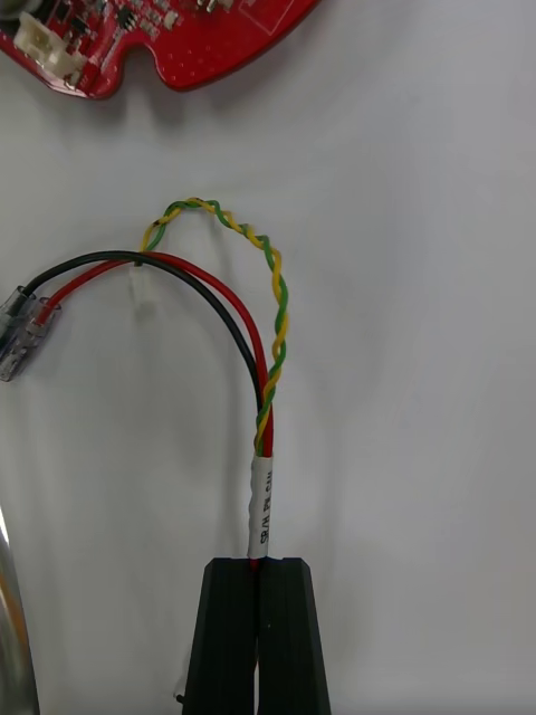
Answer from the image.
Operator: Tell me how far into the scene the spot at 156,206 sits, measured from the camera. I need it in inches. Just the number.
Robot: 3.8
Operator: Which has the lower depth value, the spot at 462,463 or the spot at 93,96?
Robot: spot at 93,96
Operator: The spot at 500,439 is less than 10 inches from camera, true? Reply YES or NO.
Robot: YES
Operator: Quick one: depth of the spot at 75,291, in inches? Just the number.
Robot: 4.1
